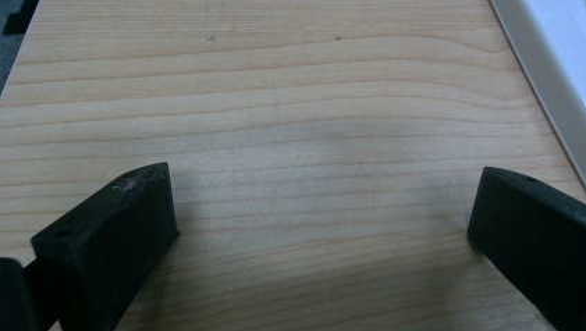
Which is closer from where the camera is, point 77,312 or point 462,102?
point 77,312

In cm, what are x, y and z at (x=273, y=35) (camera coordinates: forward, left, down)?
(13.2, 0.9, -5.7)

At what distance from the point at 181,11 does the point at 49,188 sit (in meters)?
0.092

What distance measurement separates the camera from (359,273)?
0.091 meters

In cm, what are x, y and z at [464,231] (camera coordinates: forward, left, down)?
(9.7, -5.5, 2.1)

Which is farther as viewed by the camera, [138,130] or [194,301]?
[138,130]

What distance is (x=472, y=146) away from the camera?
0.359ft

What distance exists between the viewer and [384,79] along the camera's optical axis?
122 mm

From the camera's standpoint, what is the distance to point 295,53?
12.8cm

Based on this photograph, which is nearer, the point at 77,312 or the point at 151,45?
the point at 77,312

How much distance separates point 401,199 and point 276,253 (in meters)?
0.045

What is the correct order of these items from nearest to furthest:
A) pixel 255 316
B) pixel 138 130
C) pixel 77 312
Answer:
1. pixel 77 312
2. pixel 255 316
3. pixel 138 130

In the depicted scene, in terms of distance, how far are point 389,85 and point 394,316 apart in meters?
0.084

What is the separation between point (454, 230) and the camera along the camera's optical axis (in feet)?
0.317

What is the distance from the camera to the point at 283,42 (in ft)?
0.428

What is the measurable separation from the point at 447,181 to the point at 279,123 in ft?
0.207

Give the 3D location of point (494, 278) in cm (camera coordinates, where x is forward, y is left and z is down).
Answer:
(9.0, -6.1, 3.4)

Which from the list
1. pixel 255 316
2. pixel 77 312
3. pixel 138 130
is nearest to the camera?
pixel 77 312

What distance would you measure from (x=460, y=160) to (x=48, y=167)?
0.480ft

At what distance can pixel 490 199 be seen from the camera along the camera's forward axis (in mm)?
78

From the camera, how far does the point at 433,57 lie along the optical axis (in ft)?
0.417

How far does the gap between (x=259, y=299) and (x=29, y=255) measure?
0.072 meters

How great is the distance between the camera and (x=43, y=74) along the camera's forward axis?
0.123 meters
